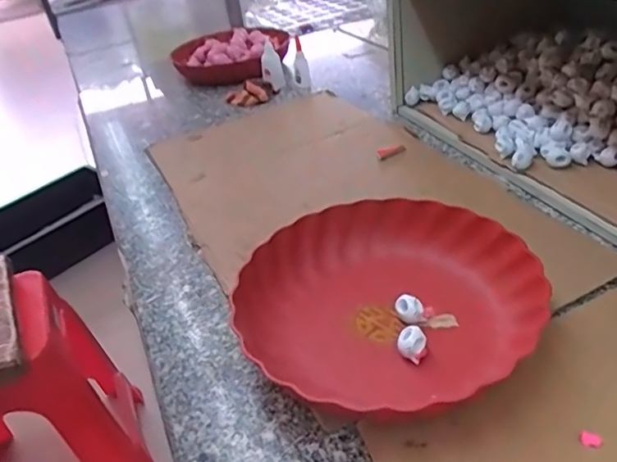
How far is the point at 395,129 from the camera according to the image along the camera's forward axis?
78.8 centimetres

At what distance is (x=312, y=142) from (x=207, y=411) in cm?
45.7

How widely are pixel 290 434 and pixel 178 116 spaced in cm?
70.0

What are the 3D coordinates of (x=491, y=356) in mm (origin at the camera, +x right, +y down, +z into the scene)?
(136, 93, 398)

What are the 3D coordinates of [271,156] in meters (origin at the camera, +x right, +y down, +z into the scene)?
(-0.052, -0.108, 0.772)

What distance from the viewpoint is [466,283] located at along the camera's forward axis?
0.486 m

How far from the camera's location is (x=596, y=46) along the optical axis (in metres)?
0.674

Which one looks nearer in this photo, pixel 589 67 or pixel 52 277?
pixel 589 67

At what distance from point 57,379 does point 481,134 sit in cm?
91.6

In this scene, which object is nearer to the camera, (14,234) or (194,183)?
(194,183)

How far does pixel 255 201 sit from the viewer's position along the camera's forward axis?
693mm

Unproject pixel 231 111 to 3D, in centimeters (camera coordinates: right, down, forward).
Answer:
(-13.4, -20.8, 94.0)

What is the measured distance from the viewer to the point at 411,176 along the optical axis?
677 mm

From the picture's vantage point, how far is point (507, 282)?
1.488 feet

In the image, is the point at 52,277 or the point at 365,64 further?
the point at 52,277

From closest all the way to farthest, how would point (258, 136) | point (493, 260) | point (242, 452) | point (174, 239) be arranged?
point (242, 452) → point (493, 260) → point (174, 239) → point (258, 136)

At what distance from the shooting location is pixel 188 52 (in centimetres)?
117.4

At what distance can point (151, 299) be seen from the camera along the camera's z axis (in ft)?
1.780

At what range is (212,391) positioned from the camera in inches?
17.20

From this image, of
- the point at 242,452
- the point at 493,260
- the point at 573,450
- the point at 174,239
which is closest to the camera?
the point at 573,450

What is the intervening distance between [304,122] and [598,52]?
16.15 inches

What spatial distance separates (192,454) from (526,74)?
0.625 meters

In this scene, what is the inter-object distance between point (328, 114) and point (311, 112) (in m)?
0.035
